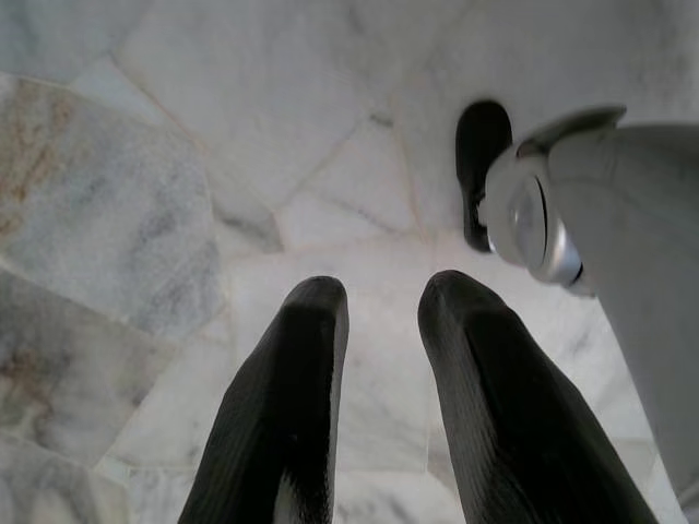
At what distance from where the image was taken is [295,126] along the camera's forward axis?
61.1 centimetres

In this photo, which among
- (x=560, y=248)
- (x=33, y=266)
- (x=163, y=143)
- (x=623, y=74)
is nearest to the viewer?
(x=560, y=248)

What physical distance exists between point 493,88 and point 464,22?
0.294 ft

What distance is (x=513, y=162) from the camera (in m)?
0.289

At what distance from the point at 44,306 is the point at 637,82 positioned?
0.939m

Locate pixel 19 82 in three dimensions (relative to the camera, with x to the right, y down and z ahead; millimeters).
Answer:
(-484, -260, 640)

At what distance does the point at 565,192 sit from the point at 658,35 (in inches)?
19.43

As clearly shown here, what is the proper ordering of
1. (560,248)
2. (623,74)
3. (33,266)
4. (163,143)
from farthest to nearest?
(33,266) → (163,143) → (623,74) → (560,248)

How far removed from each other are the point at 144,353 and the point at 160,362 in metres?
0.030

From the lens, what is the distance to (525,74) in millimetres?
563

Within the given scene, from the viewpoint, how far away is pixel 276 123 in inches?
24.14

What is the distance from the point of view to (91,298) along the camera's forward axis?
72.1cm

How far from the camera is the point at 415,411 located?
0.702 m

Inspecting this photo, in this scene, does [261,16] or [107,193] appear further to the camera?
[107,193]

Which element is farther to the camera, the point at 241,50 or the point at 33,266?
the point at 33,266

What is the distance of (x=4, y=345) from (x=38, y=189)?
0.969 feet

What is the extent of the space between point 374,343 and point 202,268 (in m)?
0.288

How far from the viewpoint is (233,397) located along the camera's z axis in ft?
0.212

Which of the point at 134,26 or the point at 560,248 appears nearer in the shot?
the point at 560,248

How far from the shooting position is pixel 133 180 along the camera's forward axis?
0.660 metres

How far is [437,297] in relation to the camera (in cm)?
9.1

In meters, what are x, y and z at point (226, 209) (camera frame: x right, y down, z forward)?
(-0.186, -0.077, 0.654)

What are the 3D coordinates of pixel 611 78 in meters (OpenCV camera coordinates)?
(0.324, -0.231, 0.554)
